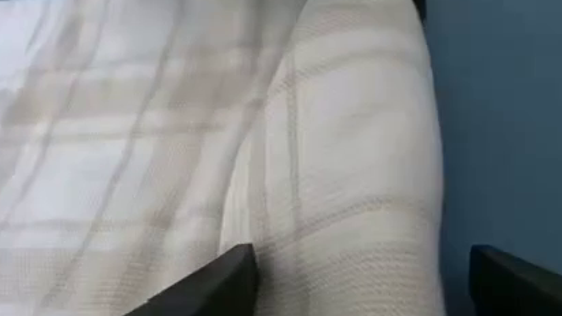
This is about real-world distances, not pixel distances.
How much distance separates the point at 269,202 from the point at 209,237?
0.03 metres

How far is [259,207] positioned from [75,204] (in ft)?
0.26

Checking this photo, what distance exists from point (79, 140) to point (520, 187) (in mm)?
155

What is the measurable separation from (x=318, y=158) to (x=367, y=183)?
1.4 centimetres

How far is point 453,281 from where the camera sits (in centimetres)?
11.7

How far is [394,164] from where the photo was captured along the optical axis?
9.7 cm

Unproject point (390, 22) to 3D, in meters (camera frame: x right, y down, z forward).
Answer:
(0.029, -0.035, 0.117)

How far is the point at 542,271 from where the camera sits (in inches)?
3.24

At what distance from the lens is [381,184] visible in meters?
0.10

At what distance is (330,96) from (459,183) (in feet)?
0.18

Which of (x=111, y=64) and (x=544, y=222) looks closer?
(x=544, y=222)

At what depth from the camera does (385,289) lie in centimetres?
8.5

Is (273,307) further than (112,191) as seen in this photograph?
No

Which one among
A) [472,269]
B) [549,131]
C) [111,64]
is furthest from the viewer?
[111,64]

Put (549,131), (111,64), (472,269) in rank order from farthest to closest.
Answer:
(111,64) → (549,131) → (472,269)

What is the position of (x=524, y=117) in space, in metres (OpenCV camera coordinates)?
(0.081, -0.014, 0.142)

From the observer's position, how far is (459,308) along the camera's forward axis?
0.368 ft

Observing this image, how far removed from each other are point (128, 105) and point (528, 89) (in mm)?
145

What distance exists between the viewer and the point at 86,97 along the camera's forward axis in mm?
182

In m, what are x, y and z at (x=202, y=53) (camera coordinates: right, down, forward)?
(-0.029, -0.039, 0.174)

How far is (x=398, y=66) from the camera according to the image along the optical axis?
0.11 meters

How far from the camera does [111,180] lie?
0.16 m

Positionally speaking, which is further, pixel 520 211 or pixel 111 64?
pixel 111 64
